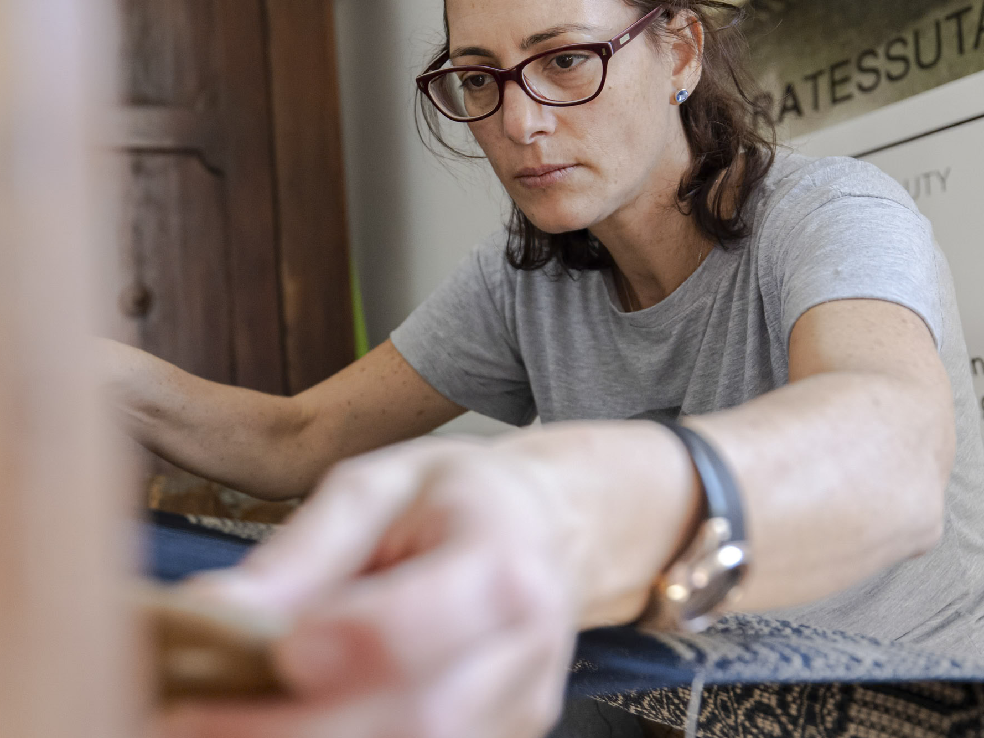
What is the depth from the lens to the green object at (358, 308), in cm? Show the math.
Edges: (352, 257), (358, 358)
True size across the line of sight ≈ 22.2 cm
Apparent size = √((358 - 352)² + (358 - 257)²) = 101 px
Focal length ≈ 1120 px
Distance from the camera = focal length × true size / apparent size = 1120 × 22.2 / 101 = 246.2 cm
